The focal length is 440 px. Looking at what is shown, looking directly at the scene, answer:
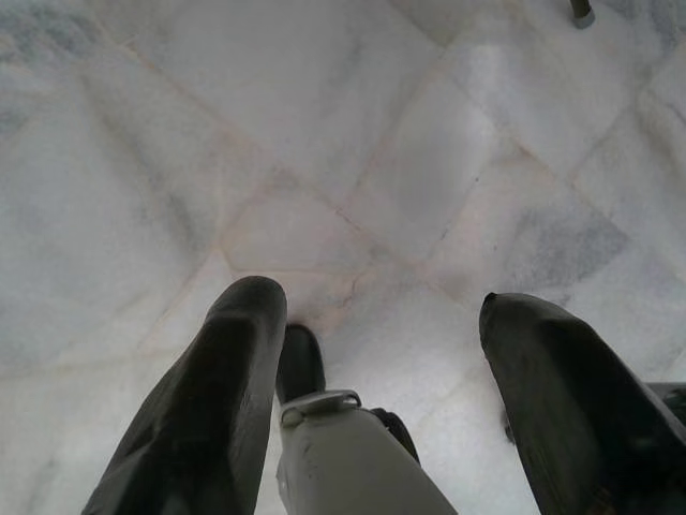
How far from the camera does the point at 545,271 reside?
0.645m

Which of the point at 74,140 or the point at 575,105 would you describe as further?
the point at 575,105

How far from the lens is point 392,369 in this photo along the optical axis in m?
0.625

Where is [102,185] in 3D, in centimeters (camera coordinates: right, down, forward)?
(-33.0, -9.7, 58.3)

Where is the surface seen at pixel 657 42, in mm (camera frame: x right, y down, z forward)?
(475, -327, 657)

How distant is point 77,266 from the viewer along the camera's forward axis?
1.901ft

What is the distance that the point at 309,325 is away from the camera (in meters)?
0.612

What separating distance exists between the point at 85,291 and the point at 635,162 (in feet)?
2.686

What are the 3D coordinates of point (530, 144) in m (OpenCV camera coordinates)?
(0.273, -0.167, 0.642)

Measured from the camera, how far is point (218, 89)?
595 mm

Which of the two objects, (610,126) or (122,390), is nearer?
(122,390)

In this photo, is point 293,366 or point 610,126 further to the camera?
point 610,126

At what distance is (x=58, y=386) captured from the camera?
0.572 meters

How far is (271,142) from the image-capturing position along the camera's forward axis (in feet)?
1.978

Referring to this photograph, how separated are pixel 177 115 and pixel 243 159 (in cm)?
10.7

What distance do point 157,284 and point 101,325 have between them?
0.091 m

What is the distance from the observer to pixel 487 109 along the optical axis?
2.083 ft

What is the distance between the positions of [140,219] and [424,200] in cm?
39.6

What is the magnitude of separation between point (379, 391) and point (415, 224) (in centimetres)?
24.5

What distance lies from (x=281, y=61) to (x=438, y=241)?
1.109ft

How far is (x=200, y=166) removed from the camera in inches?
23.40
